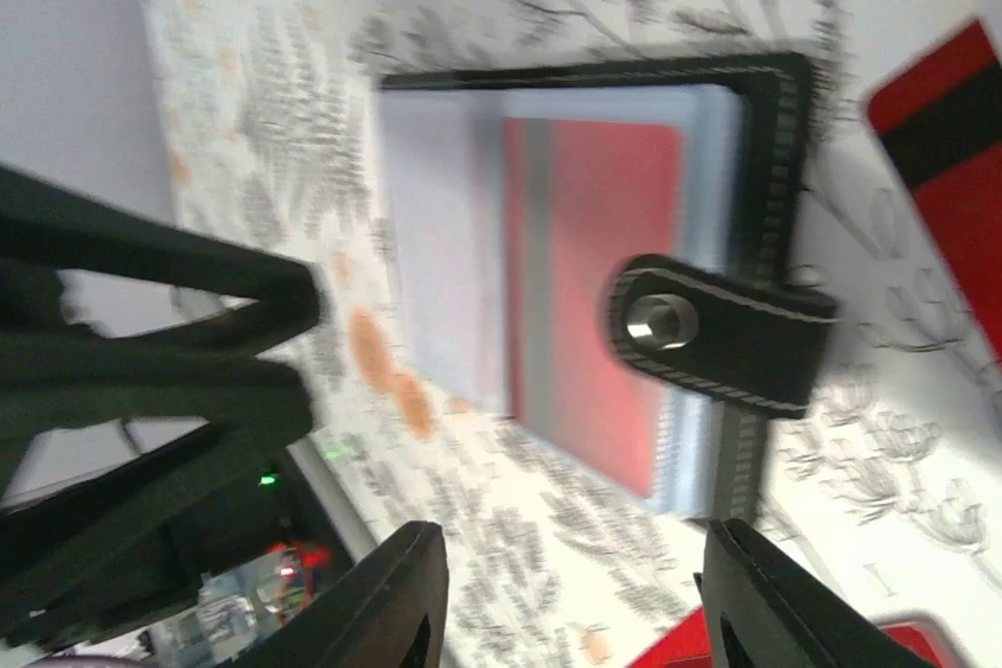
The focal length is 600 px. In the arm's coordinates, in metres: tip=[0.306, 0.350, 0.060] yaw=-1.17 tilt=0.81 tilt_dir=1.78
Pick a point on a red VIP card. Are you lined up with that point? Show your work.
Red VIP card: at (963, 146)
Going straight down, the gripper lands at: (751, 448)
Gap right in the image ~ 0.030 m
Gap up in the image ~ 0.060 m
Image right, in the arm's axes = (cos(yaw), sin(yaw)) = (cos(-1.17), sin(-1.17)) = (0.390, -0.921)
Image up, in the arm's axes = (-sin(yaw), cos(yaw)) = (0.921, 0.390)
Move = gap right * image right + gap up * image up = 0.030 * (0.390, -0.921) + 0.060 * (0.921, 0.390) = (0.067, -0.004) m
New position = tip + move = (0.306, 0.350) + (0.067, -0.004) = (0.373, 0.346) m
Distance to move = sqrt(0.067**2 + (-0.004)**2) = 0.067 m
Lined up (within 0.02 m)? 0.067 >= 0.02, so no
